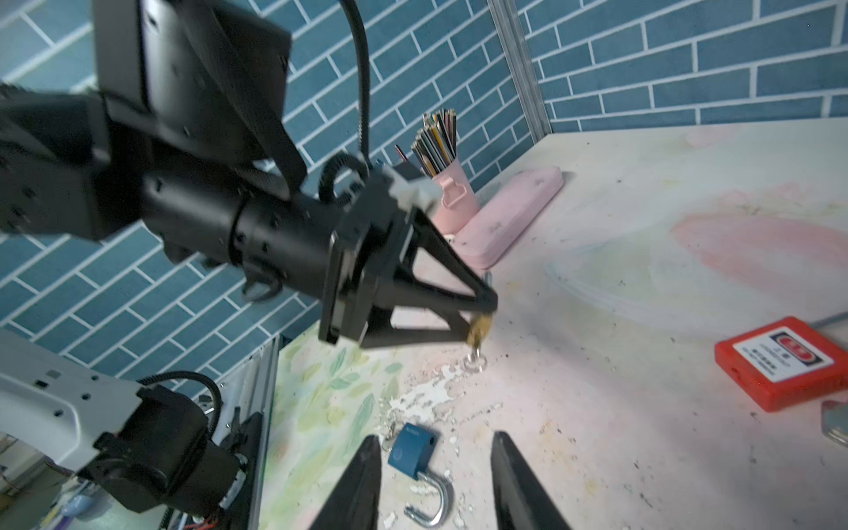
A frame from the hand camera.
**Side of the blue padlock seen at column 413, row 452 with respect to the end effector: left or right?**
left

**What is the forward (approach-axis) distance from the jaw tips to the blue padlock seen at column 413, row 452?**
110 millimeters

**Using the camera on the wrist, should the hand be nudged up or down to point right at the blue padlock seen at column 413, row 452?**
down

